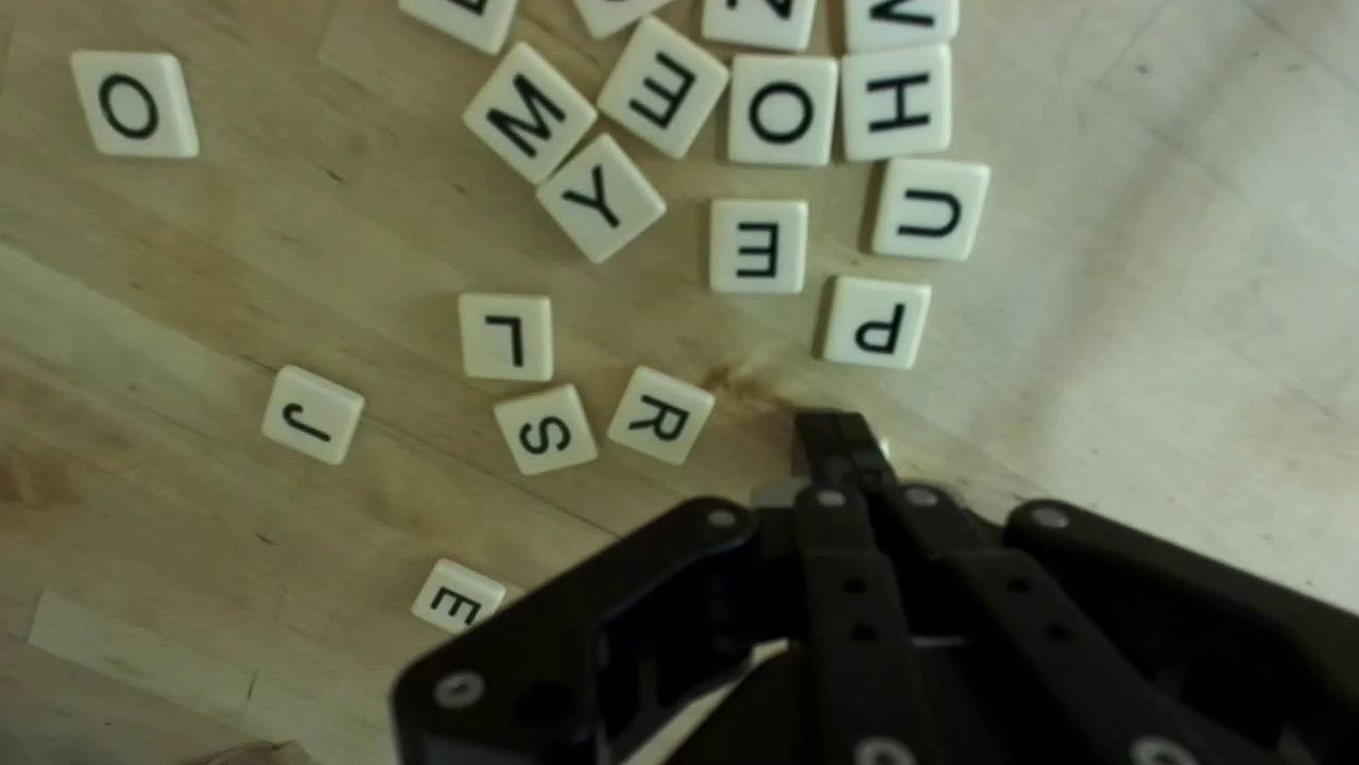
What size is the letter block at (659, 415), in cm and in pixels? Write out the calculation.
Actual size ≈ 1.9 cm
Endpoints: (620, 399), (700, 432)
Apparent size = √((700 - 620)² + (432 - 399)²) = 87 px
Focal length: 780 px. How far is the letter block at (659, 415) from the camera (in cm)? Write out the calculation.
Depth = focal length · actual size / apparent size = 780 · 1.9 / 87 = 17.0 cm
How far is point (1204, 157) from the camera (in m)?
0.145
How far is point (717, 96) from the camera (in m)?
0.140
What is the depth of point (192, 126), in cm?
15.0
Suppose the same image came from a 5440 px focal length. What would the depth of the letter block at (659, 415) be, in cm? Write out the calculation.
Depth = focal length · actual size / apparent size = 5440 · 1.9 / 87 = 118.8 cm
